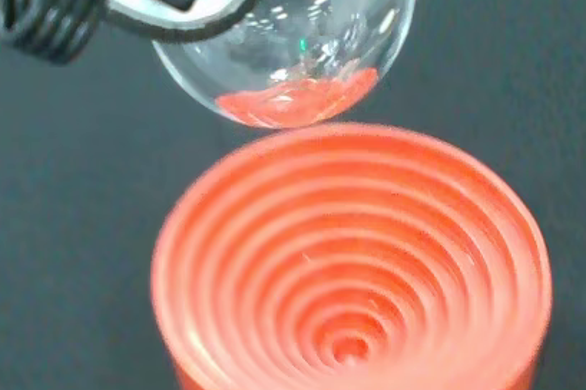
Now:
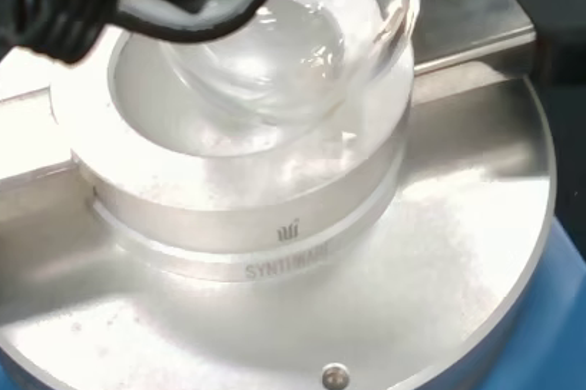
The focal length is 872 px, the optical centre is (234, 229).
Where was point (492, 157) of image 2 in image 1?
out of view
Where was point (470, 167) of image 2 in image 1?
out of view
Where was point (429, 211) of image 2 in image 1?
out of view
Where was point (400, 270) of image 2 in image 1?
out of view
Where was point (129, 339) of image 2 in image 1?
out of view
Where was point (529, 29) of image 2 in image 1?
out of view
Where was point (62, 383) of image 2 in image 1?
out of view
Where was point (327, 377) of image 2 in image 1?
out of view
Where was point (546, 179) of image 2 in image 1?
out of view
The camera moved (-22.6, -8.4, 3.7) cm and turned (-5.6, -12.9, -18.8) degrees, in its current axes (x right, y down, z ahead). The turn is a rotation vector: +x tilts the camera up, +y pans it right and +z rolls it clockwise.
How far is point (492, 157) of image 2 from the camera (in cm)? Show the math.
Match in image 1: out of view, so can't triangulate
Estimated depth: about 20.4 cm
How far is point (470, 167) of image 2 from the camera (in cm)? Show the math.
Match in image 1: out of view, so can't triangulate
Estimated depth: about 20.3 cm
